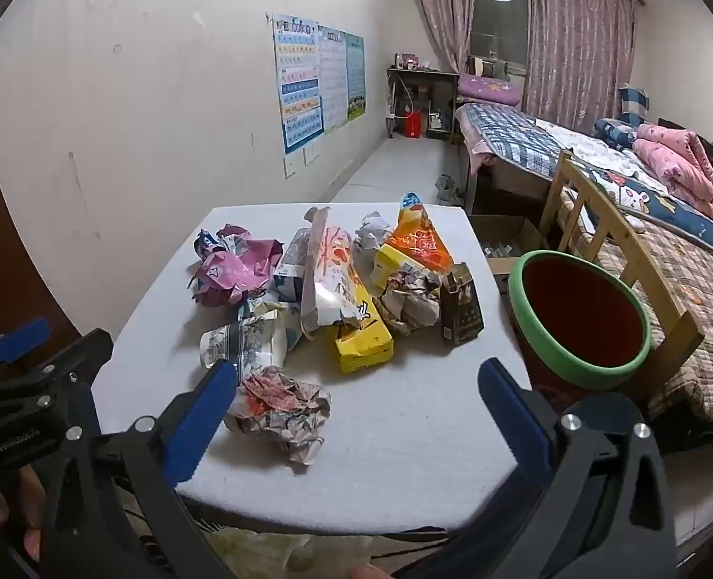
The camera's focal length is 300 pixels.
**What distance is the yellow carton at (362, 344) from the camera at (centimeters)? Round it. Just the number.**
29

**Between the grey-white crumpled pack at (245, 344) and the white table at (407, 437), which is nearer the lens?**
white table

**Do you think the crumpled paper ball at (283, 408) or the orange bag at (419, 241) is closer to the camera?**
crumpled paper ball

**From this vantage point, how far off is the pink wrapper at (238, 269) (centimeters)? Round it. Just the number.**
32

